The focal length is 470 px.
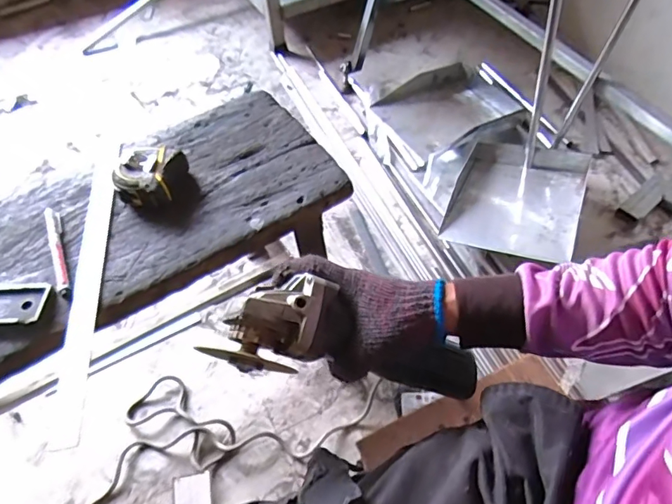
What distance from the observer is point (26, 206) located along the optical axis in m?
0.581

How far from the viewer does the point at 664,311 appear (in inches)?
14.36

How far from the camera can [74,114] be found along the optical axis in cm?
131.9

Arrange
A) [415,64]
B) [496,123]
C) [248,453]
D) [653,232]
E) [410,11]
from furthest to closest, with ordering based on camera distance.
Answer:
[410,11] → [415,64] → [496,123] → [653,232] → [248,453]

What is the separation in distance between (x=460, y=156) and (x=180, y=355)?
764 millimetres

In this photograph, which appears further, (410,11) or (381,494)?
(410,11)

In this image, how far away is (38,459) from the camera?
77.5 centimetres

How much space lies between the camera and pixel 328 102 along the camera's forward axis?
1299 millimetres

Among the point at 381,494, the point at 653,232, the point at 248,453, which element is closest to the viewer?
the point at 381,494

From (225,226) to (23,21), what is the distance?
1.679 m

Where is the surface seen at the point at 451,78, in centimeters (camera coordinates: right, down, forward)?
(31.7, -47.5, 128.6)

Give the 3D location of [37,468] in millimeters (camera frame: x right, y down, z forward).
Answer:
(-488, 355, 770)

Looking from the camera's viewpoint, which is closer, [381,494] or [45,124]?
[381,494]

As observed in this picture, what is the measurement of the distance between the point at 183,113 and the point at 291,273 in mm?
1031

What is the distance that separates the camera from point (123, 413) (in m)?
0.816

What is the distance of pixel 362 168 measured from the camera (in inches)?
45.40

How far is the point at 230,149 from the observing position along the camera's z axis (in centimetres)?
63.8

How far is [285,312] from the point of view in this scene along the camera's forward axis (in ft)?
1.313

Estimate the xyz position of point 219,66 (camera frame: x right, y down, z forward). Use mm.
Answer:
(-358, -569, 1445)

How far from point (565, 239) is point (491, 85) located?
593 mm

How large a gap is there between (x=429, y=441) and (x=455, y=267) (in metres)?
0.633

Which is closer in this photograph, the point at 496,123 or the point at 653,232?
the point at 653,232

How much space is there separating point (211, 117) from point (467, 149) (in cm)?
66.0
